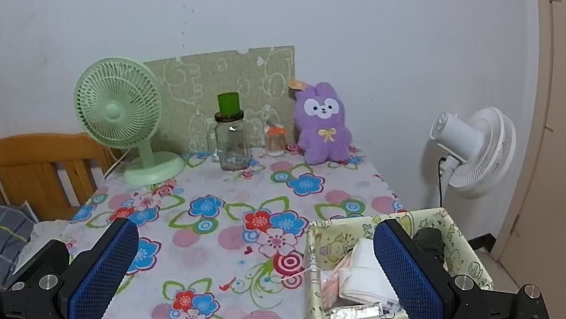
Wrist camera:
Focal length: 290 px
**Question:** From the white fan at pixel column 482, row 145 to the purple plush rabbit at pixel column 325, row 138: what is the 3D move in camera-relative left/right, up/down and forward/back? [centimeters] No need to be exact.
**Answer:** 47 centimetres left, 2 centimetres up, 6 centimetres forward

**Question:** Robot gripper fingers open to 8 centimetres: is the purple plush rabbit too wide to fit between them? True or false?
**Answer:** true

